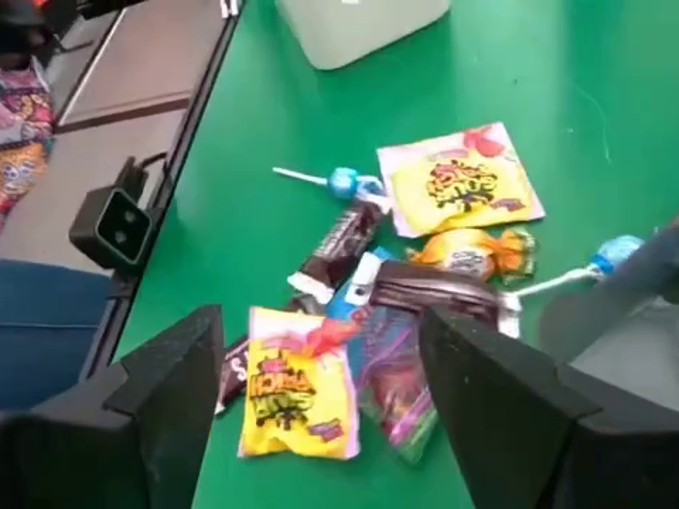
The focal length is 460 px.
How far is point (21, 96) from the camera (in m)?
2.24
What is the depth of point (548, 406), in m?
0.07
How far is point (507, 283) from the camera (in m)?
0.23
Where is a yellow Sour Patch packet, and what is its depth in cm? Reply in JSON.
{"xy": [299, 400], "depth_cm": 22.3}
